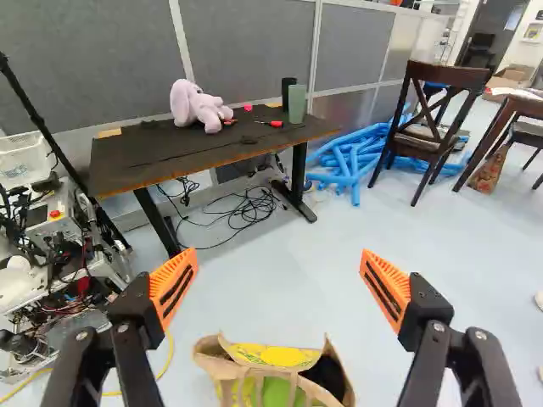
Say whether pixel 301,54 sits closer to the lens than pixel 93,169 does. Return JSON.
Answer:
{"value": false}
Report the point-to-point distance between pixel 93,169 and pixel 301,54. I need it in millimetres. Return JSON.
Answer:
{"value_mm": 1217}
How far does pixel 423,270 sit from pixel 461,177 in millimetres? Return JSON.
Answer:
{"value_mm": 1065}
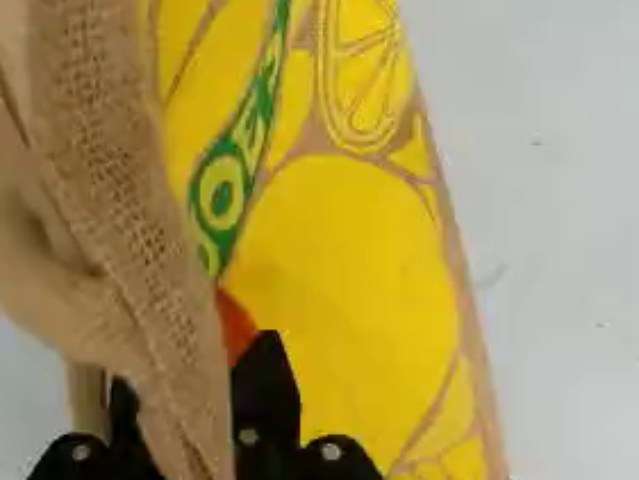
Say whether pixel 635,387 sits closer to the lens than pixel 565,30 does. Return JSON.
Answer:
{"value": false}
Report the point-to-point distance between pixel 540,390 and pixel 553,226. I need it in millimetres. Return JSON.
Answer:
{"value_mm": 124}
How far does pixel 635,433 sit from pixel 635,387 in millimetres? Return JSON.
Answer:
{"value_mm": 39}
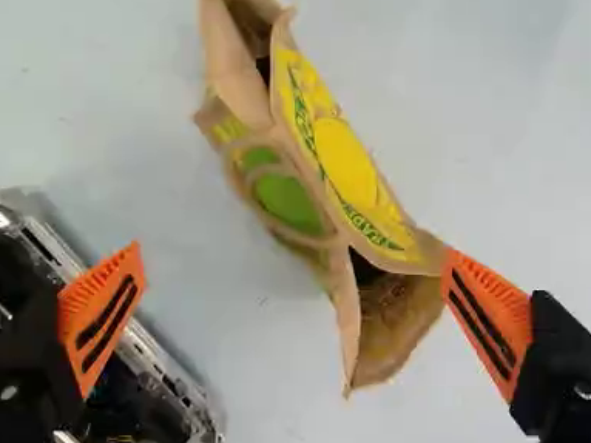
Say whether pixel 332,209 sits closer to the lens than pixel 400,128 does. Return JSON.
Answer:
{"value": true}
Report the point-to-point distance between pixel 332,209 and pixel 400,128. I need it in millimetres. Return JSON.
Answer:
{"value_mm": 359}
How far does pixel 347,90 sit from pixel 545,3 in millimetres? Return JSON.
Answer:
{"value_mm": 423}
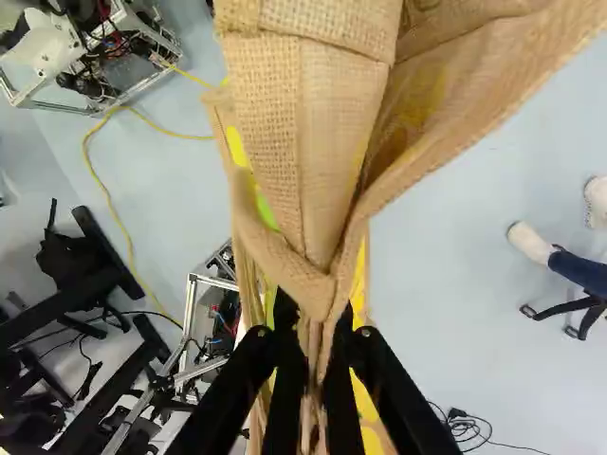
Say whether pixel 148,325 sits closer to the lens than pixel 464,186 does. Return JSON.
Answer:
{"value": false}
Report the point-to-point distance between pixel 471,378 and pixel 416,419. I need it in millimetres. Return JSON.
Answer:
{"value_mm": 1981}
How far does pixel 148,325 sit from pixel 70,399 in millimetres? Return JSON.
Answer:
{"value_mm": 1221}
